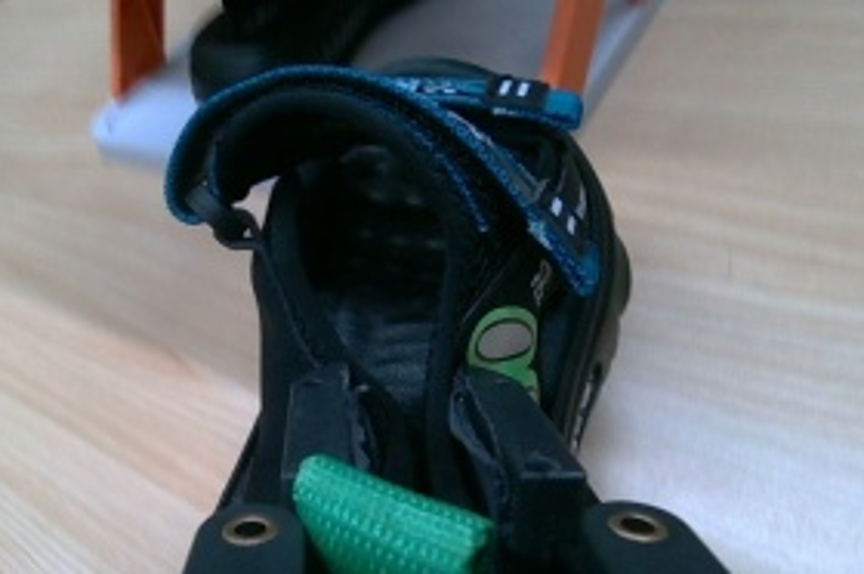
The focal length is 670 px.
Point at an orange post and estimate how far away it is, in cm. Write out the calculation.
Position in the image: (124, 69)
Edge pixels: (112, 49), (162, 49)
Apparent span = 162 − 112 = 50 px
Physical span ≈ 2.8 cm
Distance from the camera = focal length × physical span / apparent span = 670 × 2.8 / 50 = 37.5 cm
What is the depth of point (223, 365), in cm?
23.8
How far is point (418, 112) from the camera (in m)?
0.104
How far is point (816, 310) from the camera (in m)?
0.190
